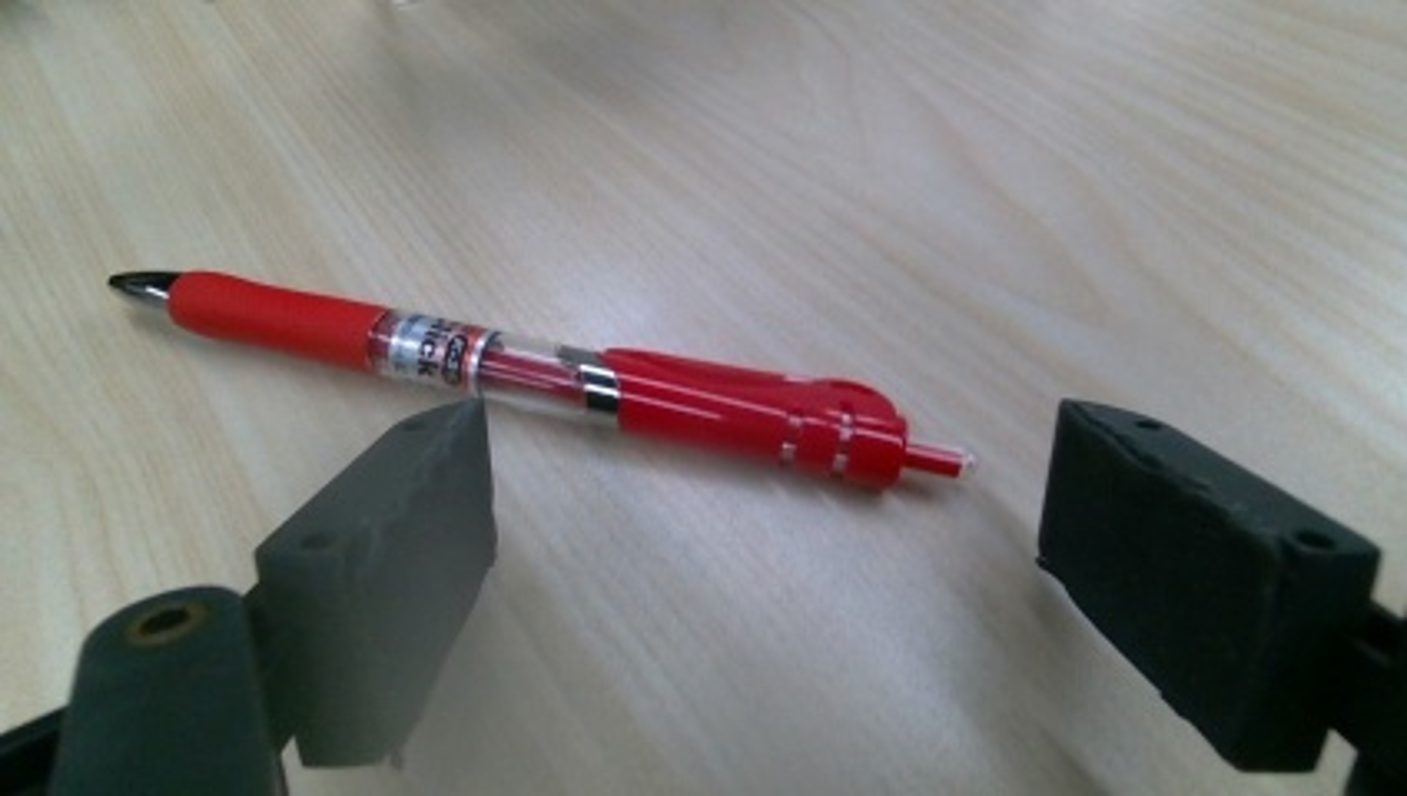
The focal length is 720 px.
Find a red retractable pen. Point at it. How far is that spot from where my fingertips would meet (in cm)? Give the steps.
Where the fingertips would meet: pixel (758, 453), depth ≈ 11.2 cm
Red retractable pen: pixel (549, 376), depth ≈ 11.4 cm
Forward = object depth − fingertip depth = 11.4 − 11.2 = 0.2 cm
Right of the fingertips ≈ -3.3 cm
Down from the fingertips ≈ -1.2 cm
Straight-line distance = √(forward² + right² + down²) = √(0.2² + (-3.3)² + (-1.2)²) = 3.5 cm
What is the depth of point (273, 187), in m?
0.15
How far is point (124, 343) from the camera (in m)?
0.13
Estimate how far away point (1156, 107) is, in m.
0.16
